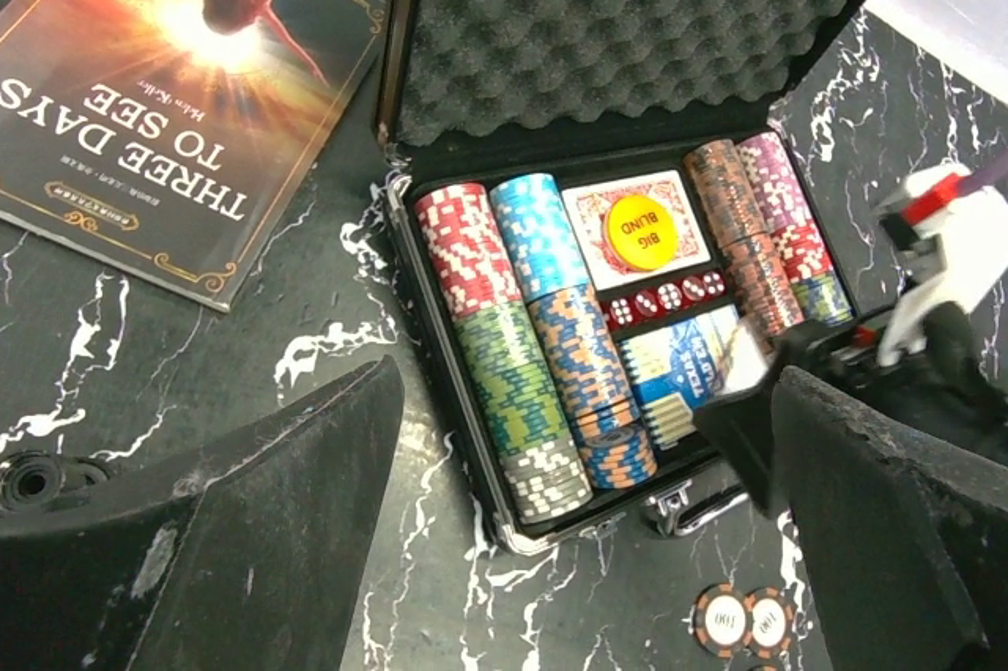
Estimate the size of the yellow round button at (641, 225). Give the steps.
True size ≈ 4.8 cm
Edge pixels: (641, 196), (641, 270)
Apparent size = 270 - 196 = 74 px
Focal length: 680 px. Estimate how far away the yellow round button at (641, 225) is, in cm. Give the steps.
Depth = focal length · true size / apparent size = 680 · 4.8 / 74 = 44.1 cm
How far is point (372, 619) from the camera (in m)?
0.326
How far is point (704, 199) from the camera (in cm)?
45.2
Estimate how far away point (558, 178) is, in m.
0.406
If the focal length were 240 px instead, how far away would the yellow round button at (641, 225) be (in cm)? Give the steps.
Depth = focal length · true size / apparent size = 240 · 4.8 / 74 = 15.6 cm
